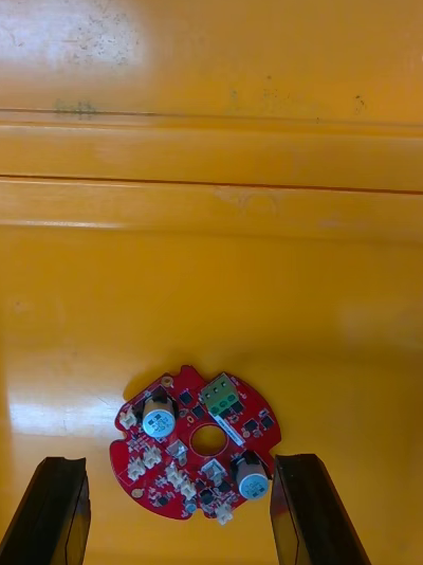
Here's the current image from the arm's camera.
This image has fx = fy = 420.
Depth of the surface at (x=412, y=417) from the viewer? ~9.2 inches.
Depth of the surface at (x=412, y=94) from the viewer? ~6.9 inches.
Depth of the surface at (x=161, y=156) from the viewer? ~4.7 inches.
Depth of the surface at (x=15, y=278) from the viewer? ~7.8 inches.
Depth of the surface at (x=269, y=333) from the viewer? ~8.4 inches.
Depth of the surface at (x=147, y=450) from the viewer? ~8.6 inches.
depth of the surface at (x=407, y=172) ~4.8 inches.
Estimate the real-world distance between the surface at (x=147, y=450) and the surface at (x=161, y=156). ~6.4 inches.
